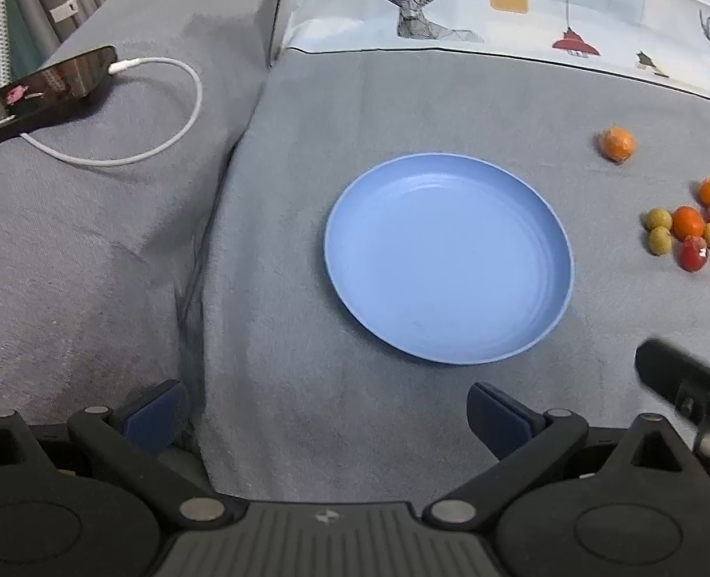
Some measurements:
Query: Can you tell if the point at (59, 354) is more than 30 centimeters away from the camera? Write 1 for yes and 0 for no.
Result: 0
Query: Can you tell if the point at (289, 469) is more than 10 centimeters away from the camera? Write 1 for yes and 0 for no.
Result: 1
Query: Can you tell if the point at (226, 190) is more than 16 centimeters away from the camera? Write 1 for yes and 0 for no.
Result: 1
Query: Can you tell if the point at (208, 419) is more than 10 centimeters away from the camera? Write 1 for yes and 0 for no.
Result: 1
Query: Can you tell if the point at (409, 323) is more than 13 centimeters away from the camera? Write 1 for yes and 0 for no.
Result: 1
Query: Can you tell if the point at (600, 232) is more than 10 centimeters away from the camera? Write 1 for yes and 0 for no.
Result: 1
